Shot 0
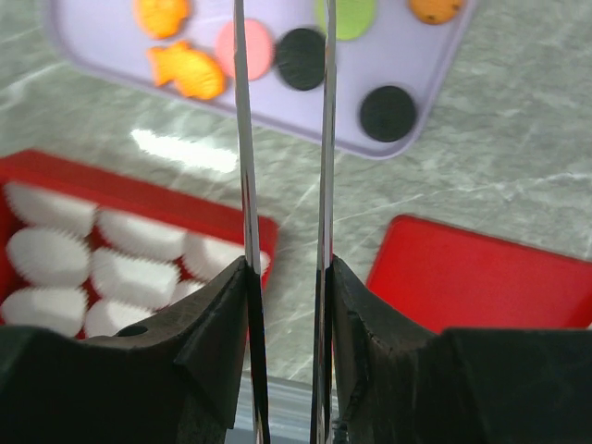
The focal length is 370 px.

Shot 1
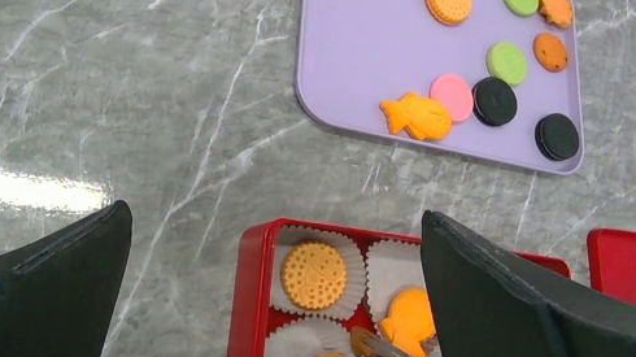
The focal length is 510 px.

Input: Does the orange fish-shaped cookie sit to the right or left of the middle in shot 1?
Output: right
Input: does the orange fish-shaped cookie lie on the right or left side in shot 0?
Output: left
